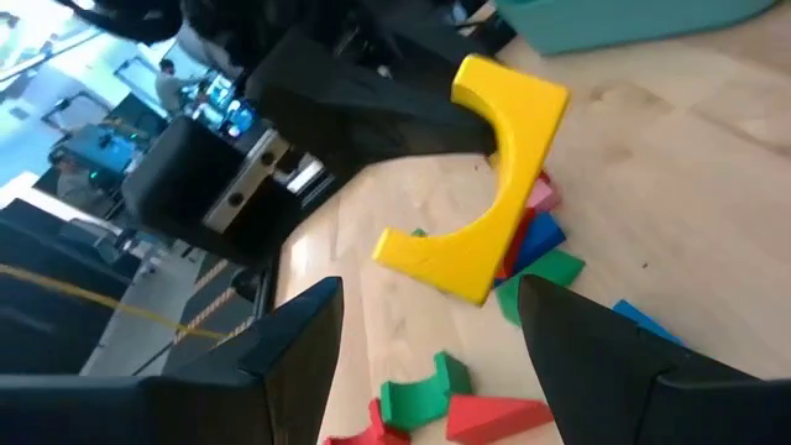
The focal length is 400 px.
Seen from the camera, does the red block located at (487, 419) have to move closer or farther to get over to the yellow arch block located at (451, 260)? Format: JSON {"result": "closer"}
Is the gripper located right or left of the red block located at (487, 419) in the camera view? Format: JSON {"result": "left"}
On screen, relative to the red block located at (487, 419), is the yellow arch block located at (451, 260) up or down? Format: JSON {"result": "up"}
